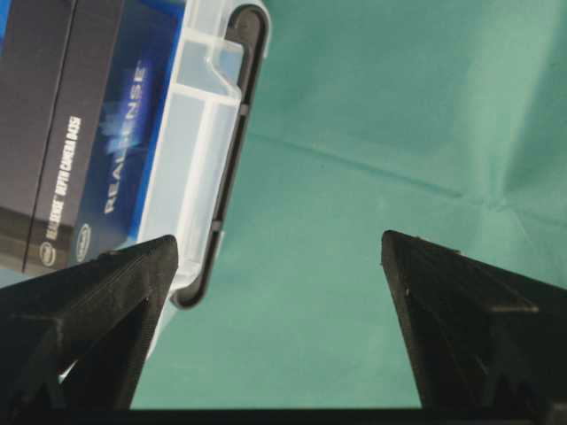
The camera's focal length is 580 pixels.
Does the spot at 27,261 lie farther from the camera than the spot at 312,227? Answer: No
Depth of the spot at 306,198 from the viewer? Answer: About 0.393 meters
Which is closer to where the photo was taken from, the spot at 381,137 or the spot at 81,257? Answer: The spot at 81,257
Let me know the depth of the spot at 324,215. Answer: About 0.394 meters
